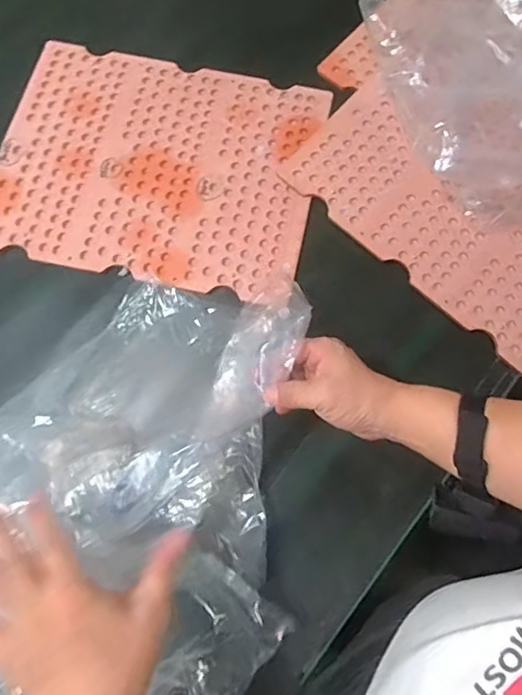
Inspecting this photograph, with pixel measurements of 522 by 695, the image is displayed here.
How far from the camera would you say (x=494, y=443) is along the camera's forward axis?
1.367 feet

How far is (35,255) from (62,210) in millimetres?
61

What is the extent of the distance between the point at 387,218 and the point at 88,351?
35.8cm

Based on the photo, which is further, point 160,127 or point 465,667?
point 160,127

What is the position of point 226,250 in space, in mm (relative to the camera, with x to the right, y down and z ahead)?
(-38, -115, 624)

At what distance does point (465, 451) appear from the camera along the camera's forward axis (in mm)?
431

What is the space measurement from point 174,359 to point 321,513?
0.707 ft

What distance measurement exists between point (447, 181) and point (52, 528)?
0.511 m

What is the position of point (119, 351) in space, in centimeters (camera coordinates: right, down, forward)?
(-14.4, -0.2, 59.6)

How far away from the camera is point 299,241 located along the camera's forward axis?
62.2 centimetres

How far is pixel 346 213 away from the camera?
616mm

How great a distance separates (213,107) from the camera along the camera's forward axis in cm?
65.5

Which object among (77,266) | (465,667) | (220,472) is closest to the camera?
(465,667)

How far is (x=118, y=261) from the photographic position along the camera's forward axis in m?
0.626

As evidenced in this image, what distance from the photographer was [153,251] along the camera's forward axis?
627 mm

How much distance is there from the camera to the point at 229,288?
2.015 ft

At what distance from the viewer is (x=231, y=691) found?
0.552 m

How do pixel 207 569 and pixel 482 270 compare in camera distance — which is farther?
pixel 482 270

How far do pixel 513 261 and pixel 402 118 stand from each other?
216 millimetres

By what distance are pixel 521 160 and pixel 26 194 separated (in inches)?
22.66

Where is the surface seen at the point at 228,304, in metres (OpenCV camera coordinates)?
(-0.034, -0.051, 0.607)

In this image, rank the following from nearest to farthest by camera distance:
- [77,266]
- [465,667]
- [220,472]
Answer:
[465,667] → [220,472] → [77,266]
